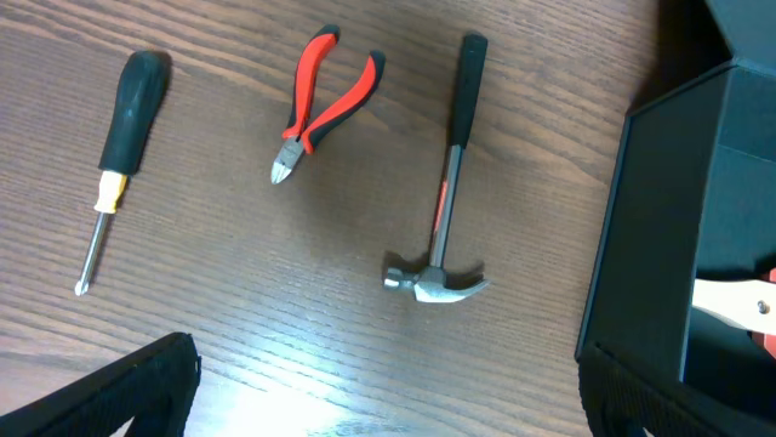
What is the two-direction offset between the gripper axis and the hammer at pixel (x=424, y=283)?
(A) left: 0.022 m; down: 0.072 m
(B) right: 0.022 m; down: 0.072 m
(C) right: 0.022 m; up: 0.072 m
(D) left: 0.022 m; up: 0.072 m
(B)
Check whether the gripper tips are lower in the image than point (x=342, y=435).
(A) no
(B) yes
(A)
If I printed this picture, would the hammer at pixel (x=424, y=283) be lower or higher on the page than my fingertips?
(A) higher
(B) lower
(A)
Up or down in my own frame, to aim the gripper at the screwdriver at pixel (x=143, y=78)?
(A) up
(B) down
(A)
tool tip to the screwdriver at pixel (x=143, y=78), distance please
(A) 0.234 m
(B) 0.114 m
(A)
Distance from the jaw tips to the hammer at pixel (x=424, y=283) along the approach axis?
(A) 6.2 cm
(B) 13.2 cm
(B)
